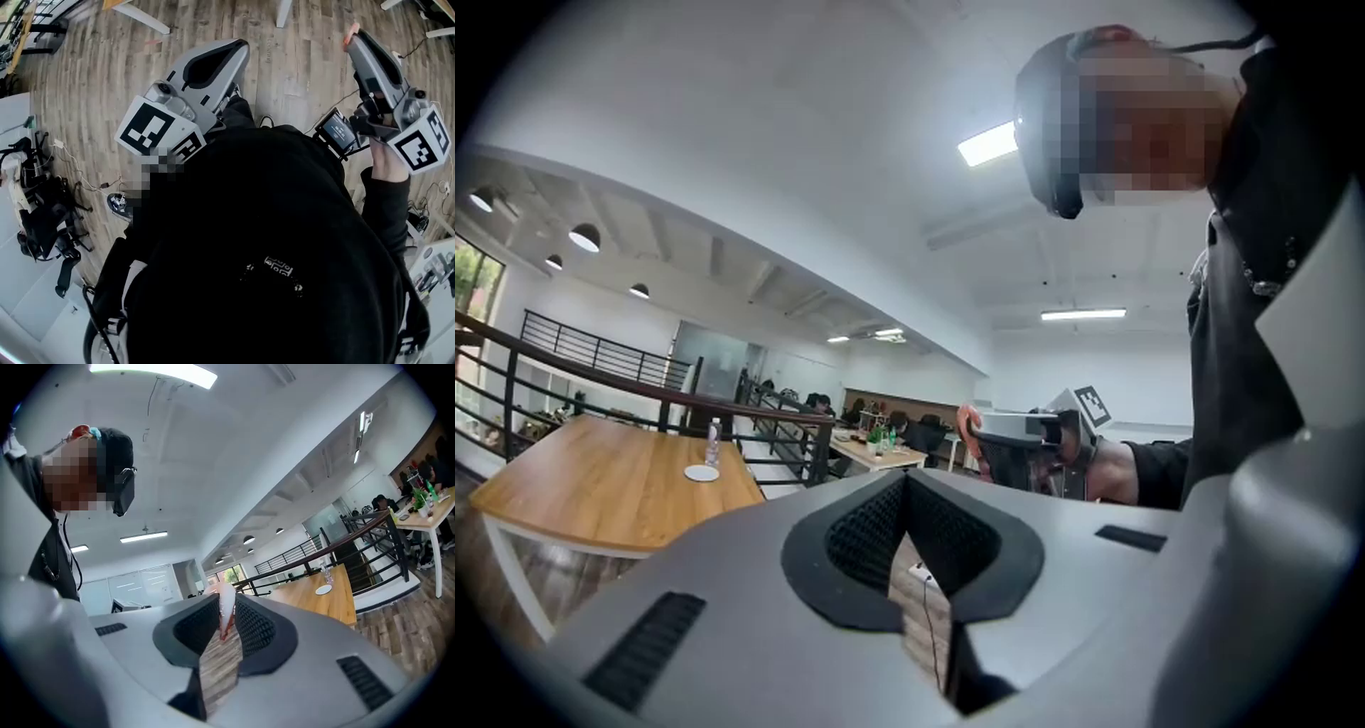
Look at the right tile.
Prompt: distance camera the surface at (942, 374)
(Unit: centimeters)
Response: Around 446 centimeters.

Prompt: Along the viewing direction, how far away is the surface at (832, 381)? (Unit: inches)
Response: I'd say 238 inches.

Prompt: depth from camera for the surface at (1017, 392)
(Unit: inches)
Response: Depth: 132 inches.

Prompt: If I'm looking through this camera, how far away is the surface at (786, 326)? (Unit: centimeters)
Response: 547 centimeters, roughly.

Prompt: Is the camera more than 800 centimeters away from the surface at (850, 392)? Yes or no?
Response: no

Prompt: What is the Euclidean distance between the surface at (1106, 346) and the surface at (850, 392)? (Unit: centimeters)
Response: Around 585 centimeters, point to point.

